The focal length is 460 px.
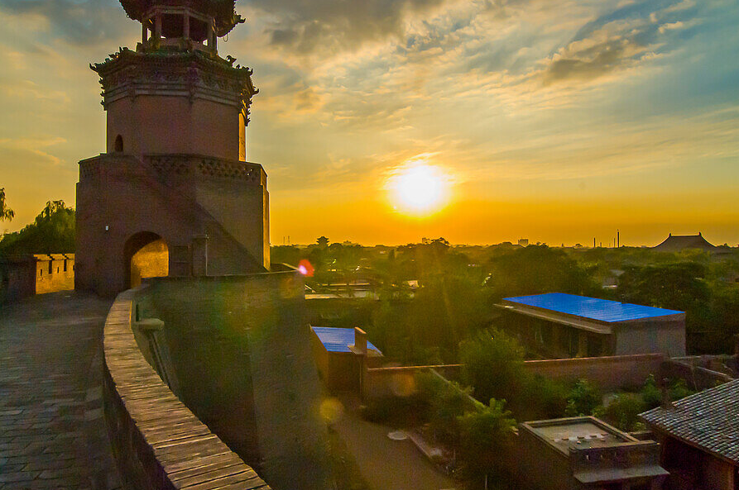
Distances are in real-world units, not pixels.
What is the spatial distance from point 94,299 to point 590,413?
16653 mm

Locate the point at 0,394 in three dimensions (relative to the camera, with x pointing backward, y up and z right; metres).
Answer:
(-5.22, -1.71, -4.22)

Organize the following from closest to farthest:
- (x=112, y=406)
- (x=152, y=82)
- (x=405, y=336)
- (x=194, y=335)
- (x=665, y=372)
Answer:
(x=112, y=406), (x=194, y=335), (x=152, y=82), (x=665, y=372), (x=405, y=336)

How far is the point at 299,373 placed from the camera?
12108mm

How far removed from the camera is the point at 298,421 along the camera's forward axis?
11619 mm

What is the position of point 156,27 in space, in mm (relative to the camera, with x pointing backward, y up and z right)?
(-15923, 7796, -7623)

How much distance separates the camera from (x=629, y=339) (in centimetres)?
2060

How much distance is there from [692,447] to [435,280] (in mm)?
17045

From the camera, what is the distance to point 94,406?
4.70 m

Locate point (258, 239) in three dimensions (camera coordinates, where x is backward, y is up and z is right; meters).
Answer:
(-15.48, 0.21, -3.78)

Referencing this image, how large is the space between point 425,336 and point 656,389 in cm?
1159

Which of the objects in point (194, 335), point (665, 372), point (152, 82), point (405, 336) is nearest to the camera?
point (194, 335)

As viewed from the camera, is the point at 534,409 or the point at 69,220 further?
the point at 69,220

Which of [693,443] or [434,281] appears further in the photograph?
[434,281]

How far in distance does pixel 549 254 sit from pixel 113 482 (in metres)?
34.2

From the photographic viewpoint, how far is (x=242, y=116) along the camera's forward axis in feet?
54.6

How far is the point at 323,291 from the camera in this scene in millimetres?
42199

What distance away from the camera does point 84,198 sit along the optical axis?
13992mm

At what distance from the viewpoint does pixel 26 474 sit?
11.5 feet

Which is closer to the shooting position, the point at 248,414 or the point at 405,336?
the point at 248,414

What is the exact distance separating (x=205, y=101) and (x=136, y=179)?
3736mm

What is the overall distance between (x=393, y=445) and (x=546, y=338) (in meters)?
12.1

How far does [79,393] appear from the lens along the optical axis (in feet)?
17.2
